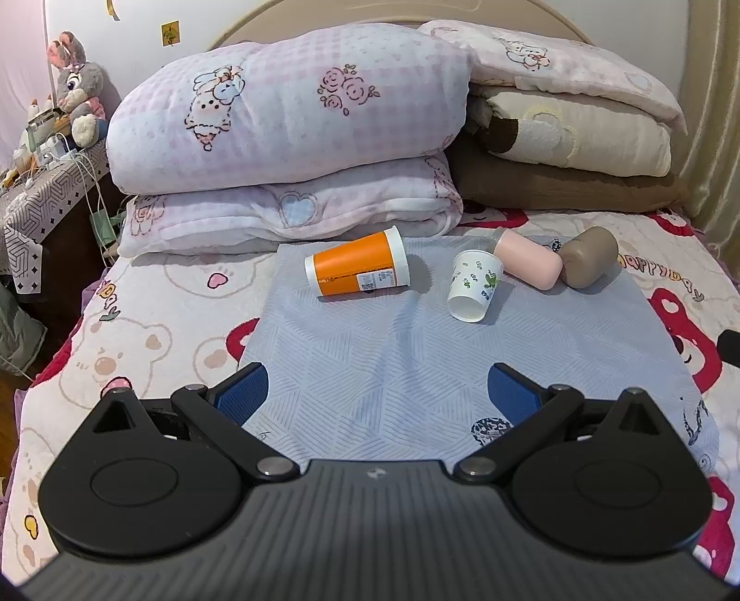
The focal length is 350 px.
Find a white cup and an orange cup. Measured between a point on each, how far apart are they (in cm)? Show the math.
White cup: pixel (476, 270), depth: about 43.4 cm
Orange cup: pixel (373, 261), depth: about 45.4 cm
Gap in the image plane: about 13.3 cm
Depth gap = 45.4 - 43.4 = 2.0 cm
Total distance = sqrt(gap in the image plane^2 + depth gap^2) = sqrt(13.3^2 + 2.0^2) = 13.4 cm
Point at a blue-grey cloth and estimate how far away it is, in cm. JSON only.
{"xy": [376, 376], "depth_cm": 38.9}
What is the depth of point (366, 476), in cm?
5.8
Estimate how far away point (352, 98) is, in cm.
42.7
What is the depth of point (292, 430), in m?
0.344
